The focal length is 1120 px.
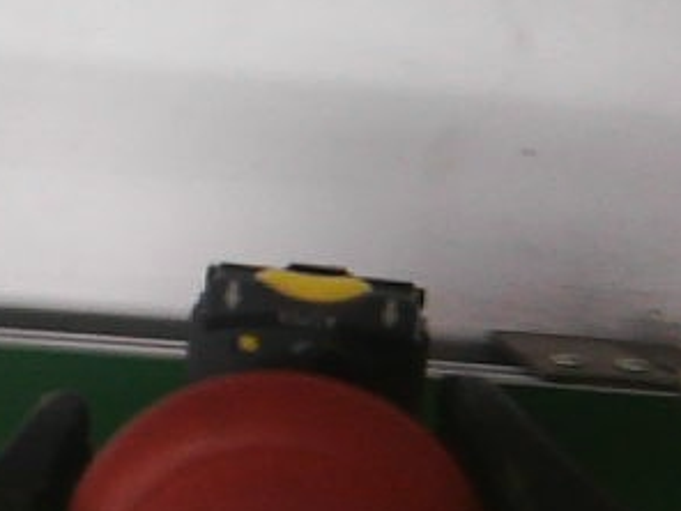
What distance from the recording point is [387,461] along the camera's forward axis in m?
0.087

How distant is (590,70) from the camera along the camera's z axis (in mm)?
336

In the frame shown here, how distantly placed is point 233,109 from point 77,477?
240 millimetres

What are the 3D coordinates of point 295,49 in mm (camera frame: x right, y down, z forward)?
(-13, -61, 329)

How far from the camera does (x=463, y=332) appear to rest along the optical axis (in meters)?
0.335

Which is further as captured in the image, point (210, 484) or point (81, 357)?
point (81, 357)

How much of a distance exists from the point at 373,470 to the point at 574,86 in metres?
0.266

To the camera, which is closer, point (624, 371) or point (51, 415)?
point (51, 415)

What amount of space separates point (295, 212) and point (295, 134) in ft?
0.076

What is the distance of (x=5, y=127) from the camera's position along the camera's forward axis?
0.323 meters

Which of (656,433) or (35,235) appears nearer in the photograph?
(656,433)

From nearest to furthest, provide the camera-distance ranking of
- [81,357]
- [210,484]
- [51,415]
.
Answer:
[210,484] < [51,415] < [81,357]

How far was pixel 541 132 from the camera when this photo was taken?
13.20 inches

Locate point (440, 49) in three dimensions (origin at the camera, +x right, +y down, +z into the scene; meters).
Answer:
(0.030, -0.061, 0.333)

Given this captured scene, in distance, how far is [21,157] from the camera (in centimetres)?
32.3

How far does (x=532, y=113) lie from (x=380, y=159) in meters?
0.047

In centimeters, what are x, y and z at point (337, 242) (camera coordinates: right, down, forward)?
(-0.1, -0.4, 33.2)

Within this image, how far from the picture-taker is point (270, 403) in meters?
0.090

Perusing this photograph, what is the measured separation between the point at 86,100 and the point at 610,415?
0.169 m

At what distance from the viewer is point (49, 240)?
1.065 feet

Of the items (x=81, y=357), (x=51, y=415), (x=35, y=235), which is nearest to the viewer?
(x=51, y=415)

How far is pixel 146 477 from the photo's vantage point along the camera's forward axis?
8.7cm
